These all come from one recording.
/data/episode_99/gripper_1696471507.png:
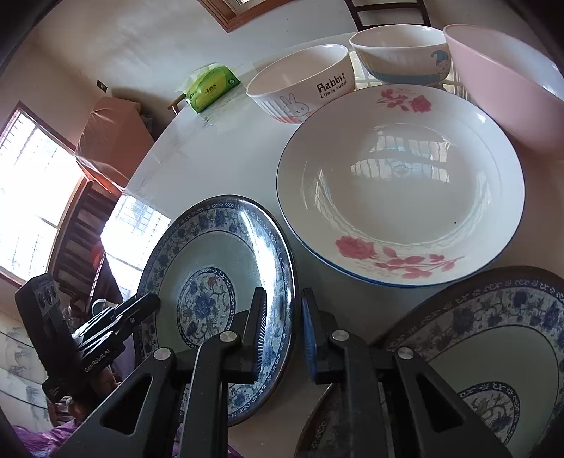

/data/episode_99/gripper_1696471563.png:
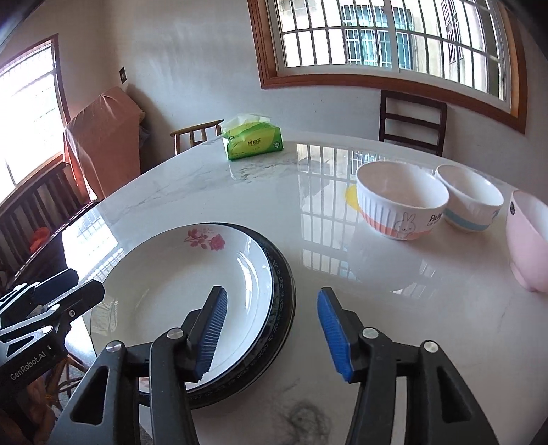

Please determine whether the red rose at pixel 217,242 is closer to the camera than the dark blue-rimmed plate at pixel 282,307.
No
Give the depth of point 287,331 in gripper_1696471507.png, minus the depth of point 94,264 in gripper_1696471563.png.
-14.6 cm
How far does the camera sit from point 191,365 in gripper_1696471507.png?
About 6.5 cm
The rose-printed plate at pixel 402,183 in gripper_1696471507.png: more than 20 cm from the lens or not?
No
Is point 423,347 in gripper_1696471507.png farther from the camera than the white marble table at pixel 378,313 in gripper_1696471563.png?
No
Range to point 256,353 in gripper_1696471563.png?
About 11.3 cm
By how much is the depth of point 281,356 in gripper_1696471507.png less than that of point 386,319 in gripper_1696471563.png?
5.1 cm
